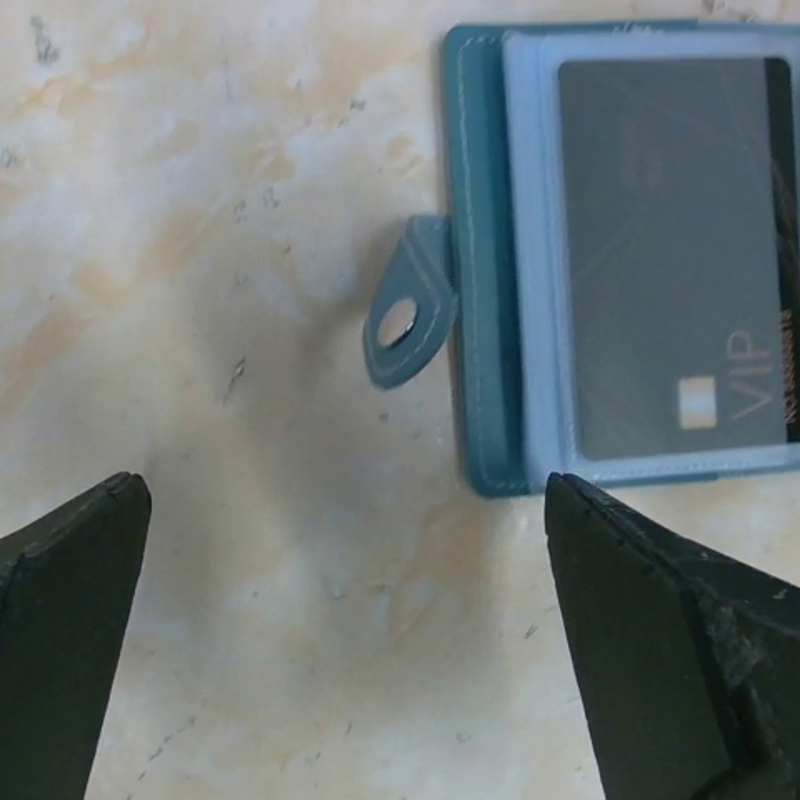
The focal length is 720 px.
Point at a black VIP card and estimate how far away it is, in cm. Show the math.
Pixel: (677, 125)
Endpoints: (673, 61), (692, 450)
Span in pixels = √((692 − 673)² + (450 − 61)²) = 389 px
Physical span ≈ 8.4 cm
Distance = focal length × physical span / span in pixels = 720 × 8.4 / 389 = 15.5 cm
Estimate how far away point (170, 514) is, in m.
0.158
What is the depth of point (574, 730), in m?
0.168
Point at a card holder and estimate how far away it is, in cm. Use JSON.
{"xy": [657, 262], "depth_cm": 15.4}
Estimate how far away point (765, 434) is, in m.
0.158
